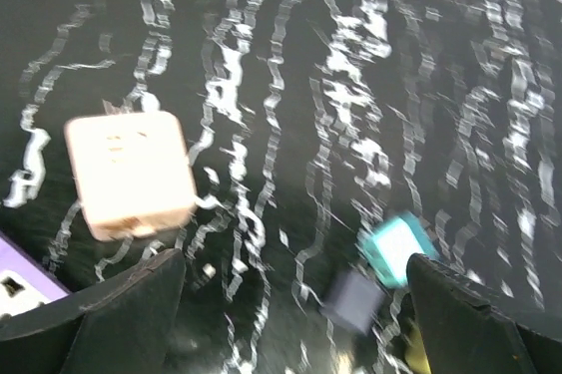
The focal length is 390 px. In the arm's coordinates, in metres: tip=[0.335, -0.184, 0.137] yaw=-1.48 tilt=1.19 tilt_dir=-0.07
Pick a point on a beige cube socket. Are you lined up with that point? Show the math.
Beige cube socket: at (130, 161)
Spot straight below the gripper: (223, 293)
Error right in the picture ≈ -0.067 m
Error up in the picture ≈ 0.061 m
Picture right, in the arm's axes = (cos(yaw), sin(yaw)) = (cos(-1.48), sin(-1.48)) = (0.091, -0.996)
Picture up, in the arm's axes = (-sin(yaw), cos(yaw)) = (0.996, 0.091)
Move = error right × picture right + error up × picture up = -0.067 × (0.091, -0.996) + 0.061 × (0.996, 0.091) = (0.055, 0.072) m
Goal = tip + move = (0.335, -0.184) + (0.055, 0.072) = (0.390, -0.112) m
Length of the move = √(0.055² + 0.072²) = 0.091 m
Lined up (within 0.02 m)? 0.091 ≥ 0.02, so no
